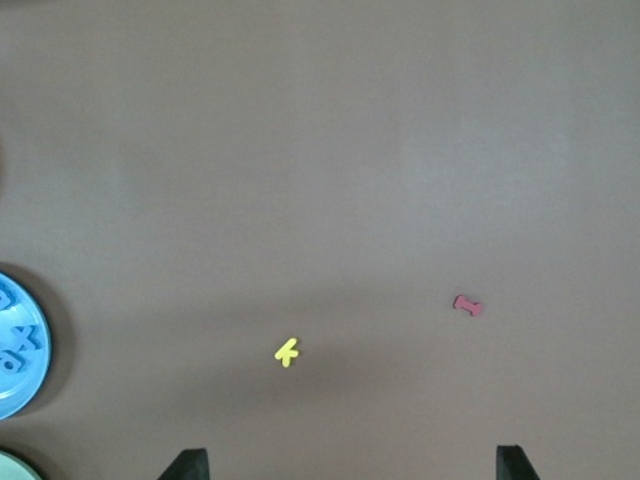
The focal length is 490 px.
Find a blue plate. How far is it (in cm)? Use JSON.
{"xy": [14, 331], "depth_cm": 60.1}
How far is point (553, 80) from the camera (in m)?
0.57
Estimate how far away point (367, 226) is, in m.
0.59
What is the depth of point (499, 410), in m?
0.61
